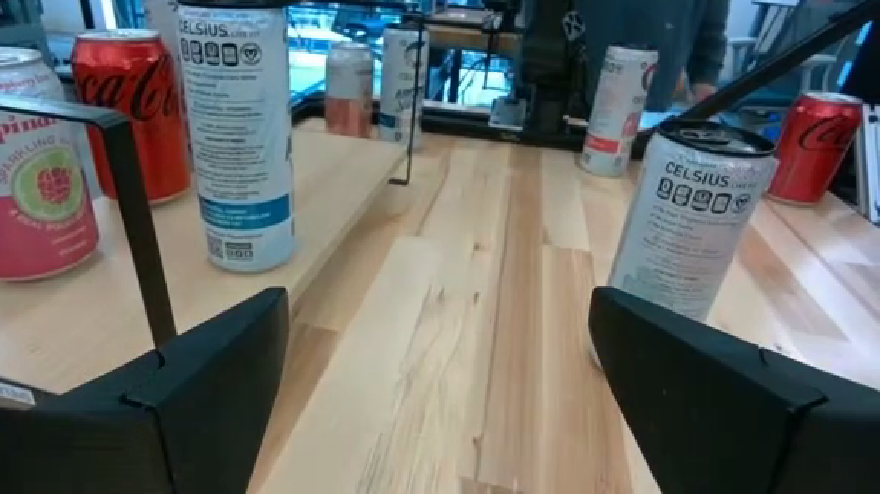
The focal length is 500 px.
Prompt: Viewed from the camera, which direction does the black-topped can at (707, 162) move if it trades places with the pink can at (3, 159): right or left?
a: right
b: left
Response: b

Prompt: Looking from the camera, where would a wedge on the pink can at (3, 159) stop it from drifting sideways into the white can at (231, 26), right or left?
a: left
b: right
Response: b

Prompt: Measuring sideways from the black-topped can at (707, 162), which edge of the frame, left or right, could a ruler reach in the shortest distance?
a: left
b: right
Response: b

